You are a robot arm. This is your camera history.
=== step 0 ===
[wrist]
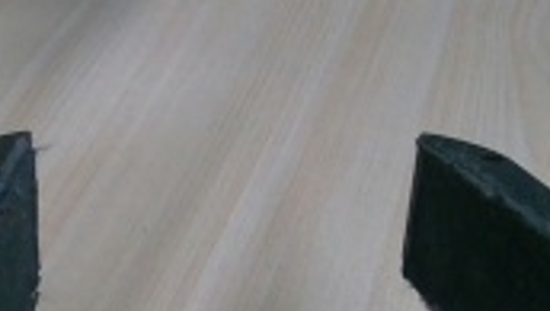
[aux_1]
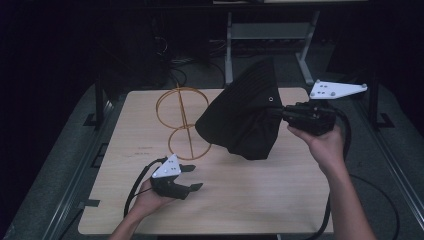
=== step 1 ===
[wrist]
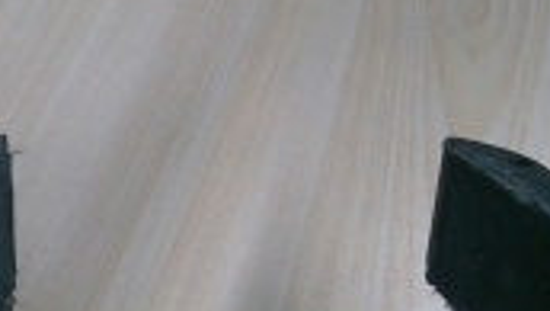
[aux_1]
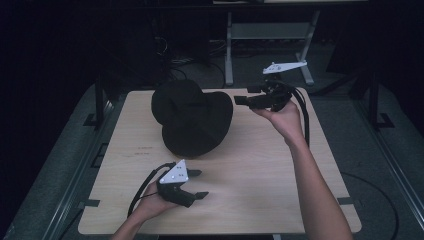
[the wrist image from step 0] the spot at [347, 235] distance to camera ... 19 cm
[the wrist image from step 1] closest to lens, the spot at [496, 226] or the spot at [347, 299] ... the spot at [496, 226]
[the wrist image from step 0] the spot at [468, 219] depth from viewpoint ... 9 cm
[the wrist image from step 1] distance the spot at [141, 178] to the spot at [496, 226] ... 11 cm
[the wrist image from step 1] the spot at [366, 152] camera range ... 20 cm
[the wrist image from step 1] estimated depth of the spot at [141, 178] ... 19 cm
